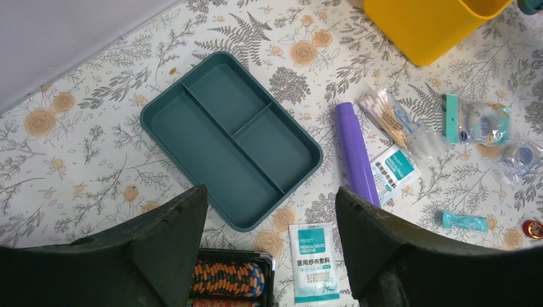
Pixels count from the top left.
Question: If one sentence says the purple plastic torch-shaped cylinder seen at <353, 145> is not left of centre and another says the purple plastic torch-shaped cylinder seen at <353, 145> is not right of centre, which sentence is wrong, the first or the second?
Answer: the second

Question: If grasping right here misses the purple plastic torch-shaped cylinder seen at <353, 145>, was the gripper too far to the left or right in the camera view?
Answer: left

